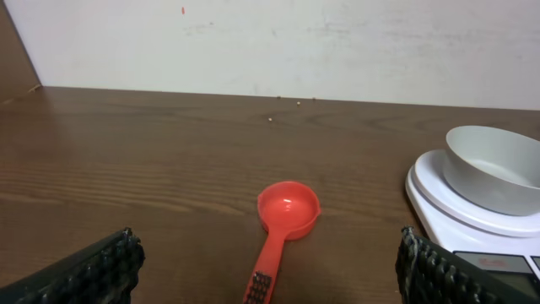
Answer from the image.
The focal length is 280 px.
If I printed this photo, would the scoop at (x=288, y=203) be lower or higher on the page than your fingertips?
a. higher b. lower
a

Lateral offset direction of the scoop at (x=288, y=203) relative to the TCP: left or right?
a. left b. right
b

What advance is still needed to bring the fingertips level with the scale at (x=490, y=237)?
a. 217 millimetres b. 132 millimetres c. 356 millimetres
b

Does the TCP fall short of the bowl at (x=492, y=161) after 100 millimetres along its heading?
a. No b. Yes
b

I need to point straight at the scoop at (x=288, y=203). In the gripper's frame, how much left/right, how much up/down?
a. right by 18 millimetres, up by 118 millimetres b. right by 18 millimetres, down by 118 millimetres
b

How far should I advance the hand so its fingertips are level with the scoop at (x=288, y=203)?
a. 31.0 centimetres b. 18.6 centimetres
b

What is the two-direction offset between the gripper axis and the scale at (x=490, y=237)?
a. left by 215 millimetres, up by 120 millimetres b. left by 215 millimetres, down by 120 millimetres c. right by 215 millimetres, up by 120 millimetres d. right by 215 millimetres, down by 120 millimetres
d

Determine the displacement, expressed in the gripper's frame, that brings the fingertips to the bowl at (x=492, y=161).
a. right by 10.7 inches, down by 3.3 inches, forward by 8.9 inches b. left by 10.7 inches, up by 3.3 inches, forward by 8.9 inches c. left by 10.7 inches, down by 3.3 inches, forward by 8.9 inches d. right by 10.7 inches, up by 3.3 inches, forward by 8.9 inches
a

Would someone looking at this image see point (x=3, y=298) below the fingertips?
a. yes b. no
a

